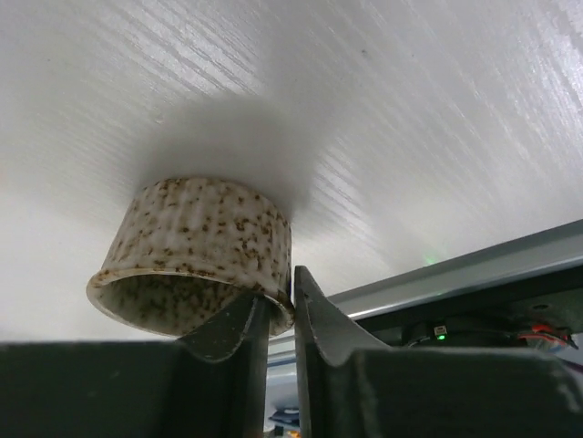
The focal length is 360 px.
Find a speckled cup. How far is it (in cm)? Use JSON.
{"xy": [199, 242], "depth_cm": 10.5}
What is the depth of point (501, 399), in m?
0.031
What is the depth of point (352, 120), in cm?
10.1
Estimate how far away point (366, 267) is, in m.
0.176
